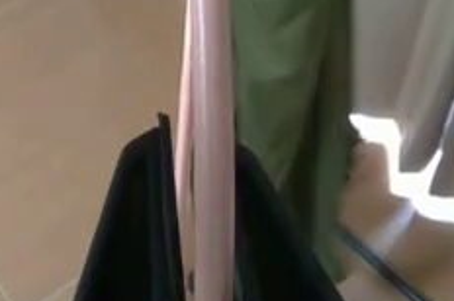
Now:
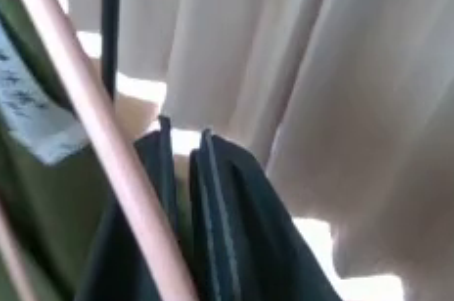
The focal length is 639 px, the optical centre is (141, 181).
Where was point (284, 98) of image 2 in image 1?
out of view
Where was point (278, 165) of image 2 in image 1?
out of view
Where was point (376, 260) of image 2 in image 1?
out of view
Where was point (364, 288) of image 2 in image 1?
out of view
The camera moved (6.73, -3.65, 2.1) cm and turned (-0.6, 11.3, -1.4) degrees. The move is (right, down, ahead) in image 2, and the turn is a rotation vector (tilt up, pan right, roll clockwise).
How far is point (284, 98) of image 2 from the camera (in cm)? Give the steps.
Same point in image 1: out of view, so can't triangulate
Depth by eye ≈ 100.9 cm
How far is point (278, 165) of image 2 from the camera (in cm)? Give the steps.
Same point in image 1: out of view, so can't triangulate
Depth by eye ≈ 112.6 cm
